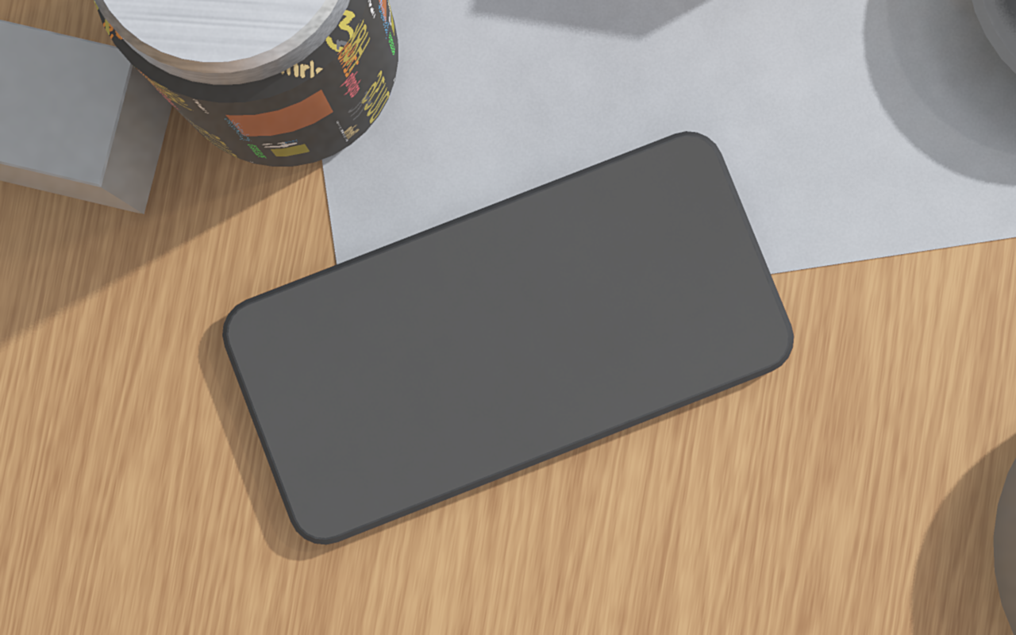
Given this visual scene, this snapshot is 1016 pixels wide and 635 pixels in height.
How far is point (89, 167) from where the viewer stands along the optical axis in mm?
401

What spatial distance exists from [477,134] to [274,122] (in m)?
0.081

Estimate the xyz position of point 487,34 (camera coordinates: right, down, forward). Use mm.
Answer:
(-6, -83, 453)

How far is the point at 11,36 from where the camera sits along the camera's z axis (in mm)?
404

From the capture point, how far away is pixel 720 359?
1.433 feet

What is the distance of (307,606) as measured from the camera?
440 mm

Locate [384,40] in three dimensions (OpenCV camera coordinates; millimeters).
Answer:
(-32, -73, 405)

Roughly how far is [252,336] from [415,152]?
71 mm

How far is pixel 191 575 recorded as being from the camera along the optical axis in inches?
17.35

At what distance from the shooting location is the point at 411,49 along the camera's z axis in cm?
45.2

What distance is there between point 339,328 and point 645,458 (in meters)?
0.095

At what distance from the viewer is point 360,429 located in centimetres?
43.5

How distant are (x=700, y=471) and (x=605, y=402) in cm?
3.5

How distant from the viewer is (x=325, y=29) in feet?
1.144

